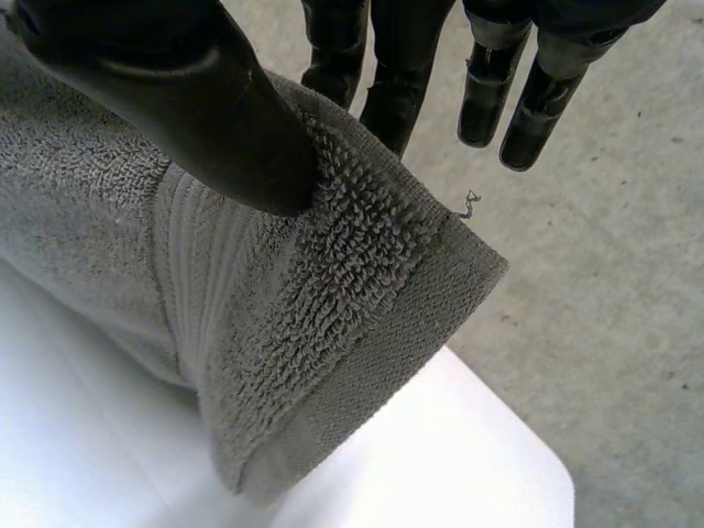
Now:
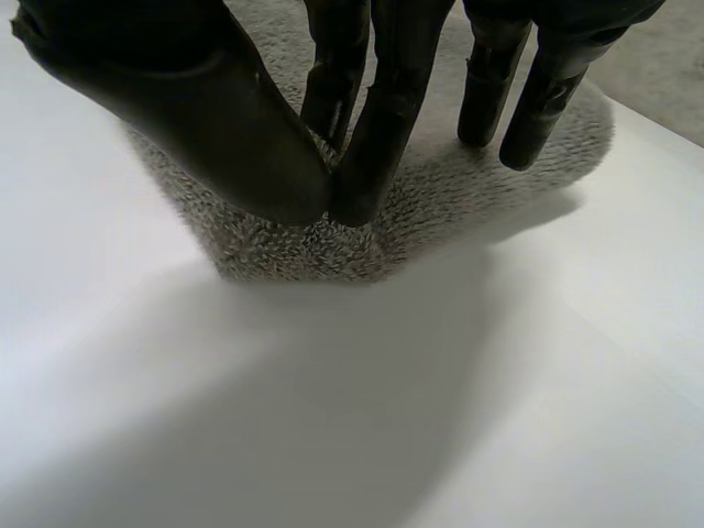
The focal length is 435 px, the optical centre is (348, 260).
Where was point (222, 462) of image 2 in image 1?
out of view
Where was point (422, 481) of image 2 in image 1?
out of view
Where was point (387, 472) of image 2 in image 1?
out of view
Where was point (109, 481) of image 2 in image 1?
out of view
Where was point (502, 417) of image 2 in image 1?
out of view
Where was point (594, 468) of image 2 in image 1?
out of view
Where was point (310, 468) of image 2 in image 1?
out of view
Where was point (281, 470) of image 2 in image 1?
out of view
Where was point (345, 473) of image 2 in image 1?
out of view
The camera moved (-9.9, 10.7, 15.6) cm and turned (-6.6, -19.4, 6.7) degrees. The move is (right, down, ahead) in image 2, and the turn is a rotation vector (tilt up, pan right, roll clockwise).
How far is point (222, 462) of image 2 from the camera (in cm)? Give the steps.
Match in image 1: out of view, so can't triangulate
Estimated depth ≈ 11.4 cm
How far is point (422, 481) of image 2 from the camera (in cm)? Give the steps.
Match in image 1: out of view, so can't triangulate
Estimated depth ≈ 12.2 cm
